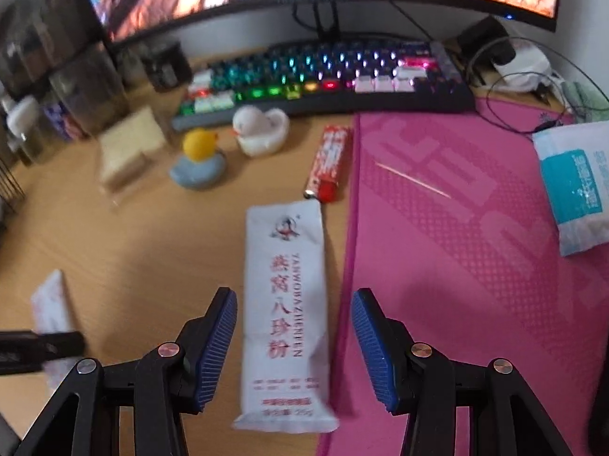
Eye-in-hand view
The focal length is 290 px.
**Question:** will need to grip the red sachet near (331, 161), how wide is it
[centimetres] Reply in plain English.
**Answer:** The red sachet near (331, 161) is approximately 2.5 centimetres in width.

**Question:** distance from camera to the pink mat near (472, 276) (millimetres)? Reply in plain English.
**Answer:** Seen from the camera, the pink mat near (472, 276) lies at a depth of 148 millimetres.

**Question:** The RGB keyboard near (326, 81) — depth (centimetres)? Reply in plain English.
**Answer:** The estimated depth of the RGB keyboard near (326, 81) from the camera is 25.6 centimetres.

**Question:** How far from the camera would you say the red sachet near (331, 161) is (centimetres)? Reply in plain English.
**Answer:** In this image, the depth of the red sachet near (331, 161) is roughly 21.3 centimetres.

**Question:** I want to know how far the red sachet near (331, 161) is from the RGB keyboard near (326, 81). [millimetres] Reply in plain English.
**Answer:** Taking depth into account, the red sachet near (331, 161) and the RGB keyboard near (326, 81) are 99 millimetres apart.

